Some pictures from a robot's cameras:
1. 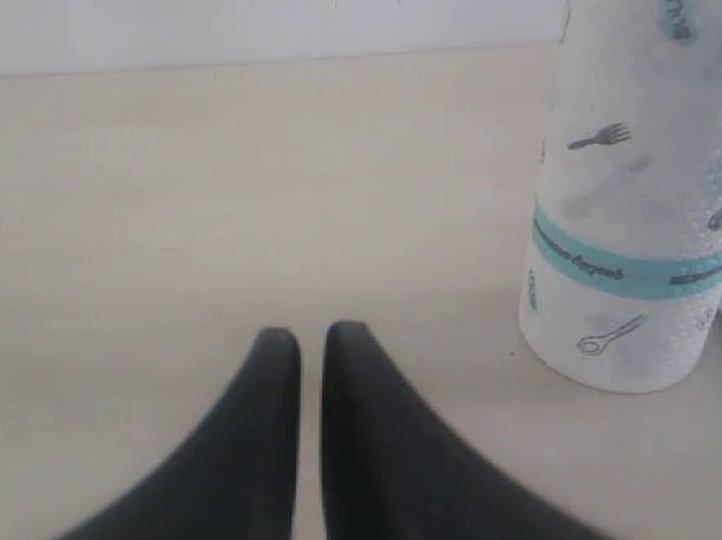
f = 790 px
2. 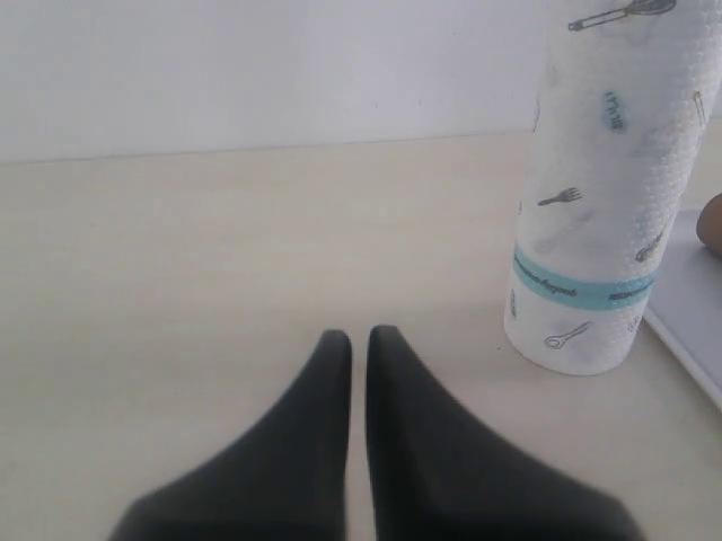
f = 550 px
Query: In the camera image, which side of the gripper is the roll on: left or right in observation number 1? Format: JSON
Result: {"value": "right"}
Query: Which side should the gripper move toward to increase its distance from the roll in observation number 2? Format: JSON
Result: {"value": "left"}
